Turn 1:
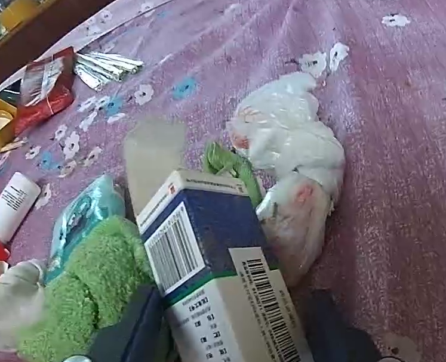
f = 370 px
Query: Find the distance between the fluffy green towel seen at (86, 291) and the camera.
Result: 12.9 centimeters
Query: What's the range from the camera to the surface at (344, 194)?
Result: 16.4 centimeters
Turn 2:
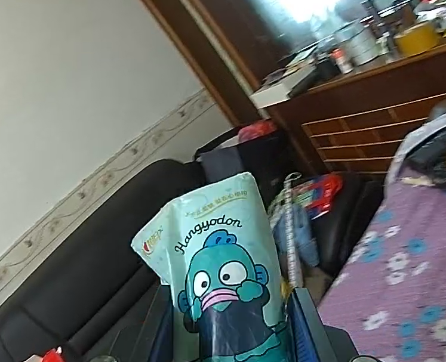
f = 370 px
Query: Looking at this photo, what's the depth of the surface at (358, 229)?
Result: 100.6 centimeters
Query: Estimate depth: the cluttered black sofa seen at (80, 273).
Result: 116.1 centimeters
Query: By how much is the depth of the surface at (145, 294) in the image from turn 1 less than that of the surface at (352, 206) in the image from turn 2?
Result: 90.5 centimeters
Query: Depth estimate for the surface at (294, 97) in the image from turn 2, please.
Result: 107.6 centimeters
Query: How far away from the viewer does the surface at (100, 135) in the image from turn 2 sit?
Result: 146.1 centimeters
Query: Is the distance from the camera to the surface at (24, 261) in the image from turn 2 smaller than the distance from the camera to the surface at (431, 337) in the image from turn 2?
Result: No
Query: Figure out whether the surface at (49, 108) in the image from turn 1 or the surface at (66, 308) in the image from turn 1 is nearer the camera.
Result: The surface at (66, 308) in the image from turn 1
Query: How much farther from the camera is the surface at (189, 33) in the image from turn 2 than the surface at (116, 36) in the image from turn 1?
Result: 94.8 centimeters
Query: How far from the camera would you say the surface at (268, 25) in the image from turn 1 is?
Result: 29.3 centimeters
